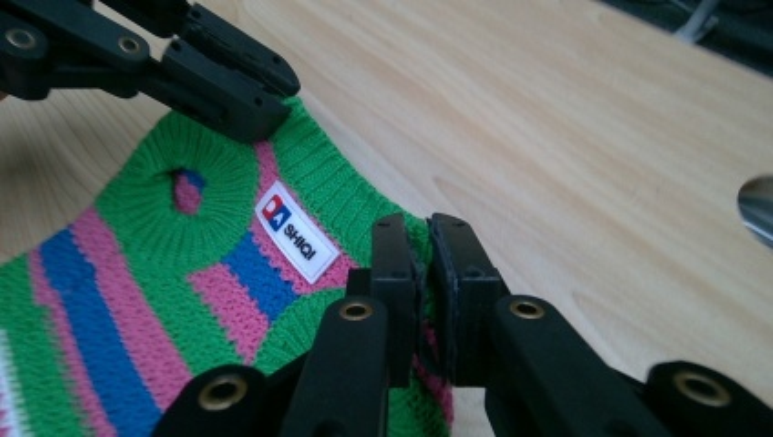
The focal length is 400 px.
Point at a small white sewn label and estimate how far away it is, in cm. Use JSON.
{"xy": [310, 250], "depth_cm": 12.7}
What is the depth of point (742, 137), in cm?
19.6
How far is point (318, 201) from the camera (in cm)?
13.3
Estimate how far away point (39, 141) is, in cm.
20.1
